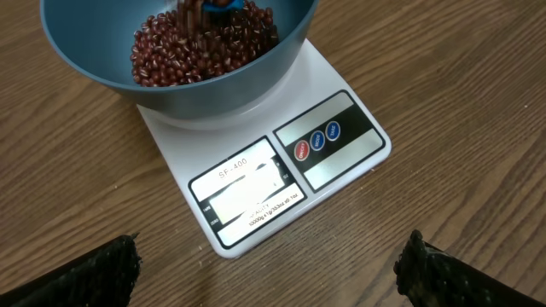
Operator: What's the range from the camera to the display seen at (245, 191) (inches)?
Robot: 7.8 in
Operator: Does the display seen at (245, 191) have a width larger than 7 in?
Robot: nope
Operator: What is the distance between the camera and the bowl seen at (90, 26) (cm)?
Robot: 18.7 cm
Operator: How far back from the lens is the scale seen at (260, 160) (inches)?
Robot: 8.0 in
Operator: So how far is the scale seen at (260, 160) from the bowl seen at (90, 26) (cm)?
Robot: 14.9 cm
